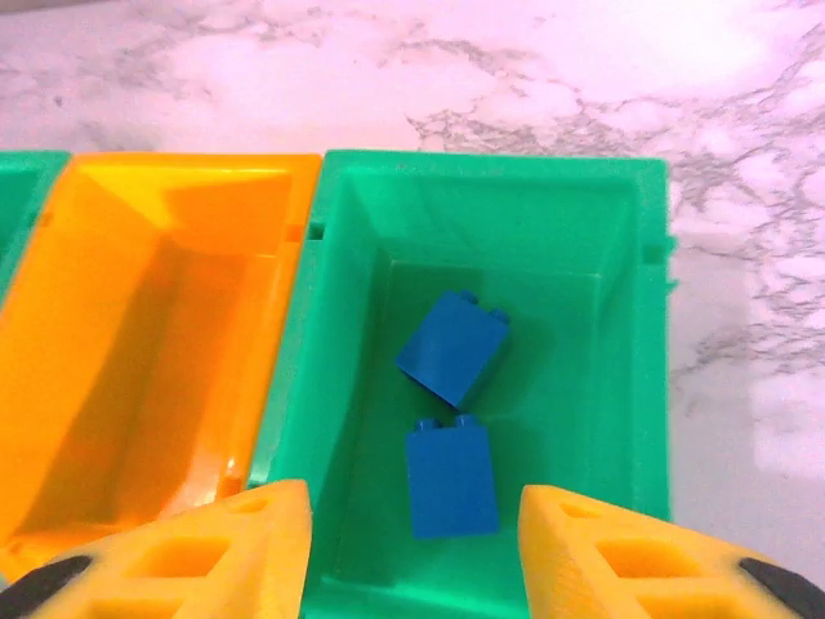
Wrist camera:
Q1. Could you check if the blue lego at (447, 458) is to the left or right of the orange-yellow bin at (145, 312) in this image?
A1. right

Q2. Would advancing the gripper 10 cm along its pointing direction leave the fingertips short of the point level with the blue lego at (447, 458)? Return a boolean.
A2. false

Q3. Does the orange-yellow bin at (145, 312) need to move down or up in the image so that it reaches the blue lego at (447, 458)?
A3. down

